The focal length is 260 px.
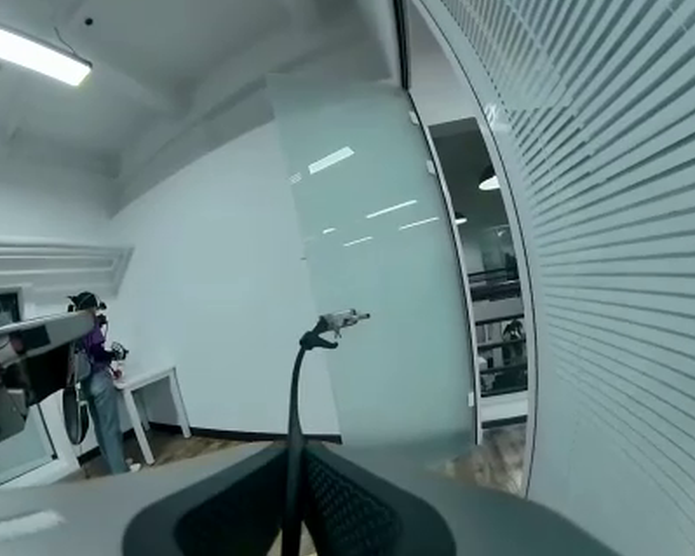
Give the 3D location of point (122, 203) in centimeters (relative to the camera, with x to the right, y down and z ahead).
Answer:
(-243.2, -93.4, 226.4)

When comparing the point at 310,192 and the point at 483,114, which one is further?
the point at 310,192

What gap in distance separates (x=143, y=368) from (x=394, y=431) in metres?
2.543

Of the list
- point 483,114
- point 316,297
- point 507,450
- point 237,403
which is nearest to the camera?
point 483,114

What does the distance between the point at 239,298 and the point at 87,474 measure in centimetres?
210.6

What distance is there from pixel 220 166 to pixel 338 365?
1.861 meters

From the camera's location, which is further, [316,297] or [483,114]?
[316,297]

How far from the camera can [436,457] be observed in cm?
135.3

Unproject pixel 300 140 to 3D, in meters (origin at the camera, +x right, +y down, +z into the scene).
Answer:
(-0.210, -0.681, 1.228)

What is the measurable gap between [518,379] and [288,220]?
2.057 metres

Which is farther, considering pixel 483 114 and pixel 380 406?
pixel 380 406

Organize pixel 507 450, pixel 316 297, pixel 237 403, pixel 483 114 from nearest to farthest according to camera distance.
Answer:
pixel 483 114
pixel 316 297
pixel 507 450
pixel 237 403

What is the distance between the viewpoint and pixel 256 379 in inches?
73.55

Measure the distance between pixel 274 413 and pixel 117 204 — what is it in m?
2.858

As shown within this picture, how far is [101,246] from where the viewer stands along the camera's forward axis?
181.6 cm

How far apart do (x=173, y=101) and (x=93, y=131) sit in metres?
1.001

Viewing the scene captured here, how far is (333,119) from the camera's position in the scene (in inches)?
52.18

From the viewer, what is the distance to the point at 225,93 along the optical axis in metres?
2.040

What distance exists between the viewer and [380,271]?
1.297 m

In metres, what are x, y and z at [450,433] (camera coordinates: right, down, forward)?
(0.653, 0.904, 1.406)

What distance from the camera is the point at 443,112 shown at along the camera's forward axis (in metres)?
1.671

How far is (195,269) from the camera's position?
1.992m

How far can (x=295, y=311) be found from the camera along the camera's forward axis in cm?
181.8
